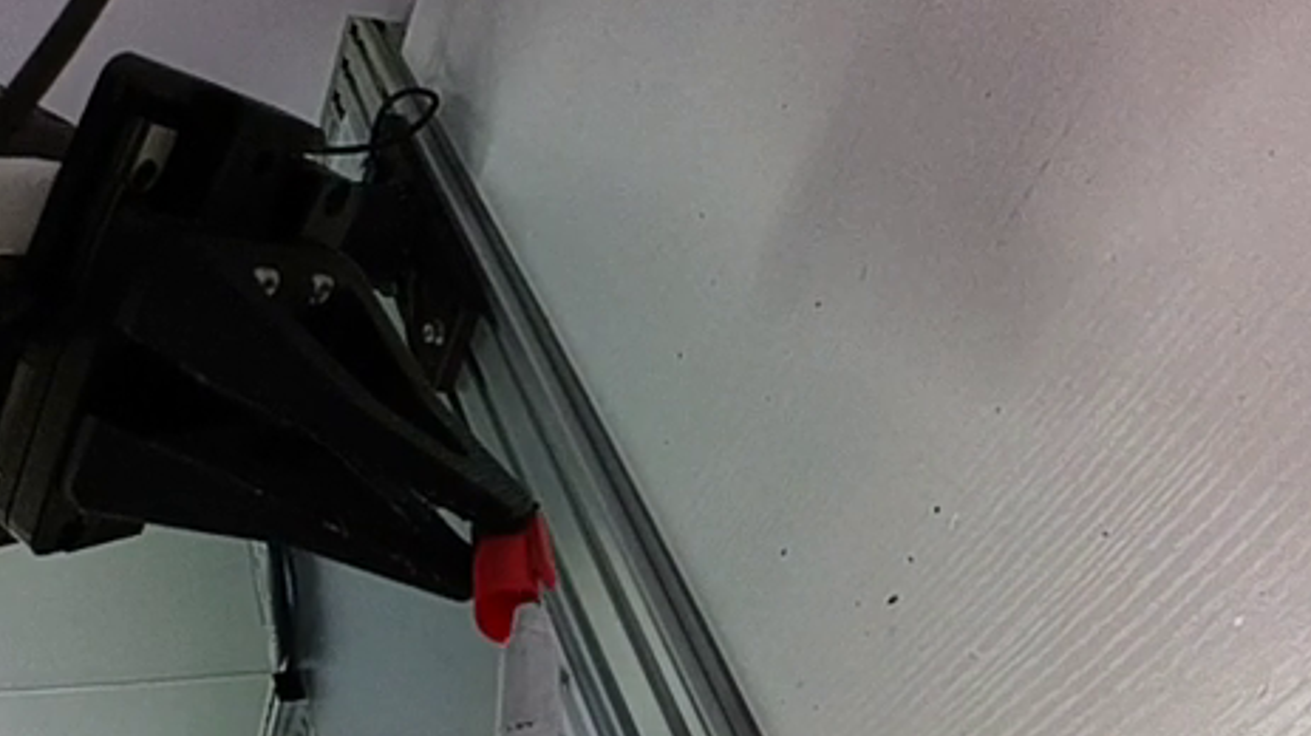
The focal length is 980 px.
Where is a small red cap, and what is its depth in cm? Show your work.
Pixel: (513, 567)
Edge pixels: (476, 587), (556, 571)
Apparent span = sqrt((556 - 476)**2 + (587 - 571)**2) = 82 px
True span ~ 1.5 cm
Distance from the camera = focal length * true span / apparent span = 980 * 1.5 / 82 = 17.9 cm
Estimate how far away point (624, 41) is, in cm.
37.6
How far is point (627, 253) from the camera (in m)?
0.383
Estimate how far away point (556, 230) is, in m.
0.434
